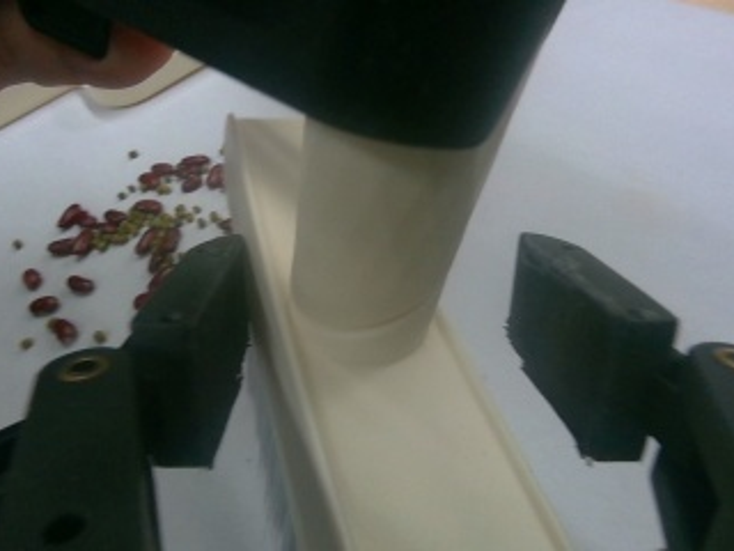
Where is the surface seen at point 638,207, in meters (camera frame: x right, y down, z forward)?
(0.105, -0.026, 0.197)

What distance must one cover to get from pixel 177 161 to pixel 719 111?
0.26 m

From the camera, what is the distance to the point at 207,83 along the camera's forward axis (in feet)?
1.06

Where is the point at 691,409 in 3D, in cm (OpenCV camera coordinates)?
(4.3, 1.8, 6.8)

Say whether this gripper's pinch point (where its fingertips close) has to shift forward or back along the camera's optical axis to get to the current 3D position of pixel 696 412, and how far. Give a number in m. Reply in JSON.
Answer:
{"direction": "back", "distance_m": 0.047}

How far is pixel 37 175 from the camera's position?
0.978 feet

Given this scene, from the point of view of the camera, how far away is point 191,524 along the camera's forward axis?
0.510 feet

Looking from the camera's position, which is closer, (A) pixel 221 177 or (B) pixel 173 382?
(B) pixel 173 382

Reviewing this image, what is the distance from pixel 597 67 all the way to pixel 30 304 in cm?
29.9

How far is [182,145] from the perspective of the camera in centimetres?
28.5

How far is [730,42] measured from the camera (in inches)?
9.63

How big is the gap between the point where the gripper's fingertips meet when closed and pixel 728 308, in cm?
12.6

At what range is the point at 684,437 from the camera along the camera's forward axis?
69 mm

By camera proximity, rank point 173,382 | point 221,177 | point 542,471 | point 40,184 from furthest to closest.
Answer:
1. point 40,184
2. point 221,177
3. point 542,471
4. point 173,382

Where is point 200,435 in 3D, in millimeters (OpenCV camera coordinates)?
(-24, 23, 72)

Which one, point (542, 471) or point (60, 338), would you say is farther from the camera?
point (60, 338)

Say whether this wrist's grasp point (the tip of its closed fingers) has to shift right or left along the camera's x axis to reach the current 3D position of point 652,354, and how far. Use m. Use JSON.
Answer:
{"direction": "right", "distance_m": 0.037}

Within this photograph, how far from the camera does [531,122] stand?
0.781 ft

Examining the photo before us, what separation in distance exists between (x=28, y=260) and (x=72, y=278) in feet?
0.13

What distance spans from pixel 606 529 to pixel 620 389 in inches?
3.33

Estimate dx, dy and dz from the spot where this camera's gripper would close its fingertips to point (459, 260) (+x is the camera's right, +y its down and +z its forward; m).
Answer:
(0.032, -0.012, 0.086)

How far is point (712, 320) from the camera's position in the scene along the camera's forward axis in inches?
6.50

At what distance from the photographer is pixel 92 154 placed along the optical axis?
299 millimetres

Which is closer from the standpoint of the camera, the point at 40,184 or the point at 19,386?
the point at 19,386

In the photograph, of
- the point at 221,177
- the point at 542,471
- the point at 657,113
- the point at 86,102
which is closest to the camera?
the point at 542,471

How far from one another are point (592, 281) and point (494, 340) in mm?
95

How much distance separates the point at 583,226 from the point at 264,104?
7.54 inches
